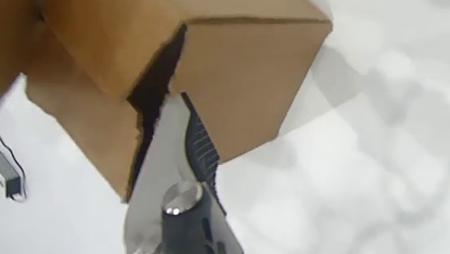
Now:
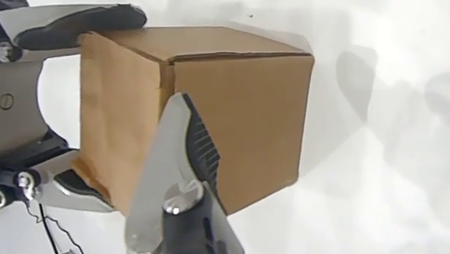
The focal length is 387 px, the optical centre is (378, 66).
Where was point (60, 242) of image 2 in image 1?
out of view
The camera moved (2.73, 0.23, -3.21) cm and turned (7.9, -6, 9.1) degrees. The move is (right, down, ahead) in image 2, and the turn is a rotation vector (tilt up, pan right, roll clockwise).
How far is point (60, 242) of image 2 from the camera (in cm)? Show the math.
Match in image 1: out of view, so can't triangulate
Estimated depth ≈ 232.7 cm
